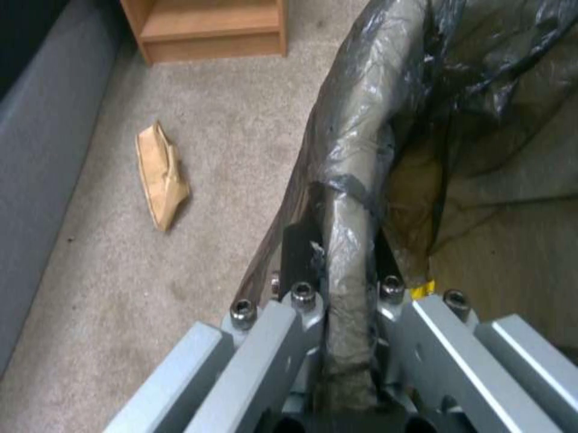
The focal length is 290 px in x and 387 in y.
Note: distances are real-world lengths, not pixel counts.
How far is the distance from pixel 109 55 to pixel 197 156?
0.380 metres

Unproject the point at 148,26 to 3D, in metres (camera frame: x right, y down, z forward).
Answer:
(-0.377, -0.394, 0.786)

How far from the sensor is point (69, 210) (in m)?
0.623

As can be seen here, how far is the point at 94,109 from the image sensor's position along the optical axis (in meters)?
0.722

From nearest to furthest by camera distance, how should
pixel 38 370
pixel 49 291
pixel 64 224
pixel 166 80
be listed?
1. pixel 38 370
2. pixel 49 291
3. pixel 64 224
4. pixel 166 80

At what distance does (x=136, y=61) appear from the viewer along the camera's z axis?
0.836m

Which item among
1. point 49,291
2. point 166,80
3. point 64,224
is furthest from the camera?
point 166,80

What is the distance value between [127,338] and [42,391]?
0.448 feet

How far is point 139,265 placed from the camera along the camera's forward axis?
0.558 meters

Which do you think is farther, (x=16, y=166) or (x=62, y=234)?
(x=62, y=234)

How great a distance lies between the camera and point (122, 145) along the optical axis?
0.696m

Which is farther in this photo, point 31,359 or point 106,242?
point 106,242

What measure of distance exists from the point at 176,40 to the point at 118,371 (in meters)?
0.628

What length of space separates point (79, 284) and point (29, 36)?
1.154 feet

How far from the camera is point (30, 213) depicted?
528 millimetres

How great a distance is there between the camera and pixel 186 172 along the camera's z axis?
649 mm

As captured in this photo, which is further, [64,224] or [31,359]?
[64,224]

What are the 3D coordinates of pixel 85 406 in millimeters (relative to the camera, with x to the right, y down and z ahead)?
(-320, 220, 461)

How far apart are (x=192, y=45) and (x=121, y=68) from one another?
218 mm

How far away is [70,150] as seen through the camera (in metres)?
0.630

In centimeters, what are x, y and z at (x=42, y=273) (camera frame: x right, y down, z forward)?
(-47.0, 7.6, 55.8)

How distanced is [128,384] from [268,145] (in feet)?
1.418

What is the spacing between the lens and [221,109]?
725mm
